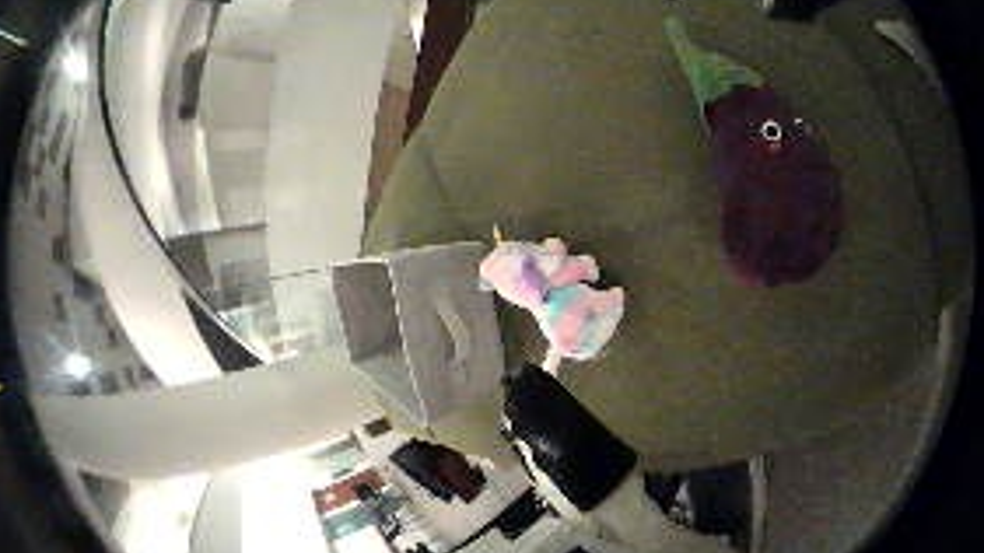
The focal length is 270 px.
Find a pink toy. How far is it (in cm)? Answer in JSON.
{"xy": [537, 278], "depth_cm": 24.0}
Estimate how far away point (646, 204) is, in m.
0.236
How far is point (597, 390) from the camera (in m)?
0.303
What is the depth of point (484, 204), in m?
0.396
